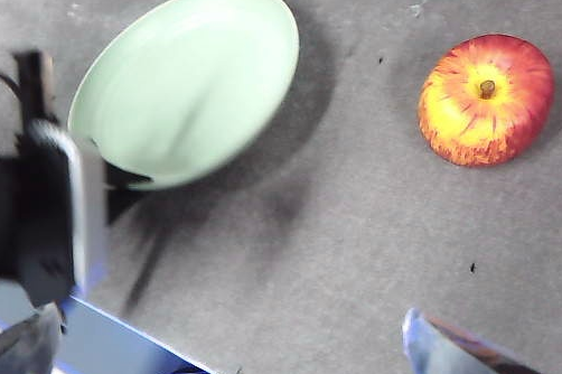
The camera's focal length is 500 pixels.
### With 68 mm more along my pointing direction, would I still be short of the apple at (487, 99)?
yes

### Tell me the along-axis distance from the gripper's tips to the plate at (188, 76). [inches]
12.9 in

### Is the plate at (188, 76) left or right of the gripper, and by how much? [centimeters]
left by 3.9 cm

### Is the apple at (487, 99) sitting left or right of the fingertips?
right

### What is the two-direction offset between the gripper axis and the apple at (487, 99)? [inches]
right by 5.4 in; up by 1.5 in

